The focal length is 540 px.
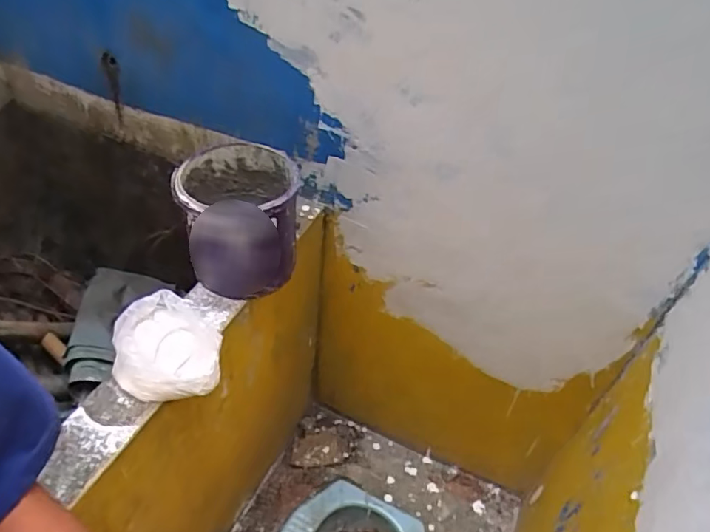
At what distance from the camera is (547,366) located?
1.052 m

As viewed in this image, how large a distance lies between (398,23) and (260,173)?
0.313 m

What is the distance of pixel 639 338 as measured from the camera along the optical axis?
3.151 feet

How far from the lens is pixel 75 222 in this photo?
1.314 metres

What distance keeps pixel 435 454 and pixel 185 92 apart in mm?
1073

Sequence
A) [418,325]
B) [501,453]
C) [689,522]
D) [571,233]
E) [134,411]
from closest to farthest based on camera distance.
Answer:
[689,522] < [134,411] < [571,233] < [418,325] < [501,453]

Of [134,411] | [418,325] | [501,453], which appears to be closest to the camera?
[134,411]

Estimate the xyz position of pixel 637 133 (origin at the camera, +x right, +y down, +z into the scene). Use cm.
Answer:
(38.4, -18.1, 75.2)

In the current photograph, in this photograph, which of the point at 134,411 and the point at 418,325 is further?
the point at 418,325

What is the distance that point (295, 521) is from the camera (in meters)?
1.288

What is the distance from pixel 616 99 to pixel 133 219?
1.020 metres

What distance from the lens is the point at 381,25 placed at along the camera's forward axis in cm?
76.8

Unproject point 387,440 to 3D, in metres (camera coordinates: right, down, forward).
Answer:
(0.086, 0.473, 1.469)

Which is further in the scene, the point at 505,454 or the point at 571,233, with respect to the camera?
the point at 505,454

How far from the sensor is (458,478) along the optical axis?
141.9cm

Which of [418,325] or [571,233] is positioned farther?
[418,325]

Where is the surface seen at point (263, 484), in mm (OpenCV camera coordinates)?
(-229, 546, 1348)

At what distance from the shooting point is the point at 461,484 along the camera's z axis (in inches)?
55.59

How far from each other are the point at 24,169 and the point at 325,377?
0.889 metres

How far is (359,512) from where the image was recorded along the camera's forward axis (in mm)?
1334

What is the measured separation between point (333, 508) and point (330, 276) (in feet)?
1.958

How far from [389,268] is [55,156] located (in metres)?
0.822

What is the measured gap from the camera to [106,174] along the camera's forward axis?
1.232 metres
